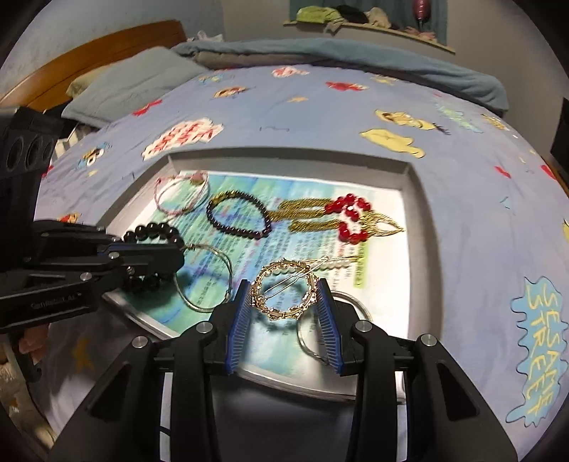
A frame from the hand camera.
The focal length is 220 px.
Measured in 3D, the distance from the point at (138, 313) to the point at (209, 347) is 0.099 metres.
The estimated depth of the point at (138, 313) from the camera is 0.128 metres.
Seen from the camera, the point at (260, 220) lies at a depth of 0.192 metres.
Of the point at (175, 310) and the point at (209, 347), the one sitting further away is the point at (175, 310).
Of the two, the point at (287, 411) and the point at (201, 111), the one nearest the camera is the point at (287, 411).
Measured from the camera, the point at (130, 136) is 0.407 metres away.
